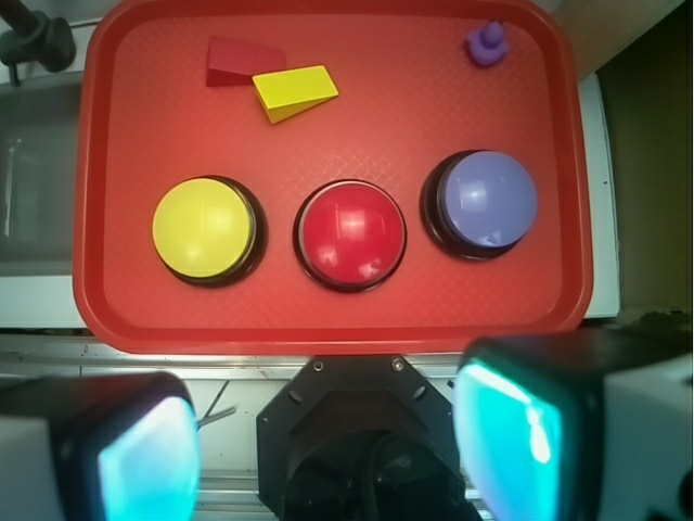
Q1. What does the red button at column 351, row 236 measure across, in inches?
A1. Best guess: 3.2 in.

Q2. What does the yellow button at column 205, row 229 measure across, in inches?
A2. Best guess: 2.8 in.

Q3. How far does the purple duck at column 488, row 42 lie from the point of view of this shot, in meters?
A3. Around 0.282 m.

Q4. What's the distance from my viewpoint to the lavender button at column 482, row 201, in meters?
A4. Its depth is about 0.259 m.

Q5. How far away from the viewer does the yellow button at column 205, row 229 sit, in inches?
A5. That's 9.9 in.

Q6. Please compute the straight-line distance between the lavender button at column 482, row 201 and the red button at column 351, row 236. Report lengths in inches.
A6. That's roughly 3.9 in.

